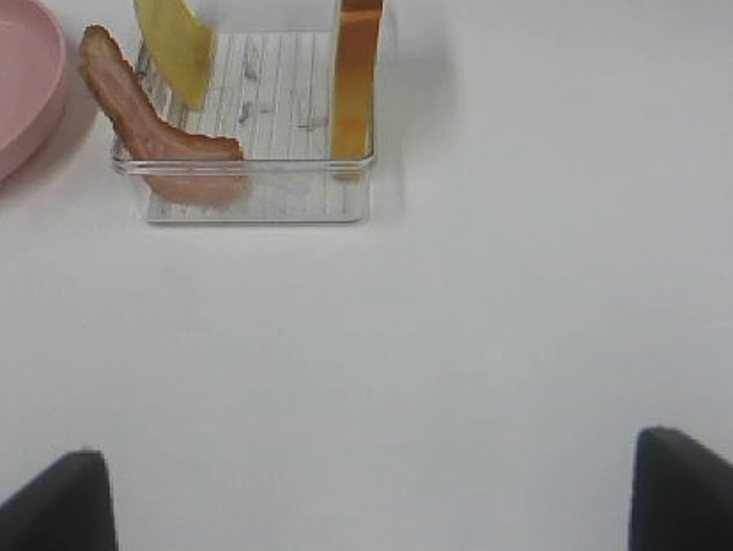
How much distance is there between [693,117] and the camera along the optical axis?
524 millimetres

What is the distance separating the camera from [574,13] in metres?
0.59

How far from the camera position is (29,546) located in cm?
9.2

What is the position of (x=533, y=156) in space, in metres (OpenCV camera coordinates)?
(0.095, -0.068, 0.505)

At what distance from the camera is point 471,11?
1.953 feet

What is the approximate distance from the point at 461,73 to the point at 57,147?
0.25 metres

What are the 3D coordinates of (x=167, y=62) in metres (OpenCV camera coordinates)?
(-0.114, -0.122, 0.507)

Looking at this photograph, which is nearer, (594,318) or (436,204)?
(594,318)

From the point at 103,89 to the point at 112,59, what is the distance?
1.7 centimetres

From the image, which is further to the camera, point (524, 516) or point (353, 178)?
point (353, 178)

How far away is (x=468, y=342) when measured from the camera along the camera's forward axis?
16.61 inches

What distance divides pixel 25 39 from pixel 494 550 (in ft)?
1.38

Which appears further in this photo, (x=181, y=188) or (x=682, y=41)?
(x=682, y=41)

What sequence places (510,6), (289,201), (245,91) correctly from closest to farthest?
(289,201) → (245,91) → (510,6)

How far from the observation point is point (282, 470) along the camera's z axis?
0.38 metres

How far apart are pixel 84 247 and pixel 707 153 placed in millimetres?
347

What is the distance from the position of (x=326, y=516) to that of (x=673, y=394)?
0.544ft

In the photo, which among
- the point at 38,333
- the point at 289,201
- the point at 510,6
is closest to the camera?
the point at 38,333

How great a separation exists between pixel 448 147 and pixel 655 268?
136 millimetres

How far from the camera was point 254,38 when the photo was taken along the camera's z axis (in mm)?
578

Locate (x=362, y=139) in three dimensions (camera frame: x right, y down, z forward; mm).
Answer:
(-2, -70, 455)

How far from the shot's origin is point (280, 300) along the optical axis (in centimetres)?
44.0

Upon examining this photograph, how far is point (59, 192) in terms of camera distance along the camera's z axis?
0.49 m
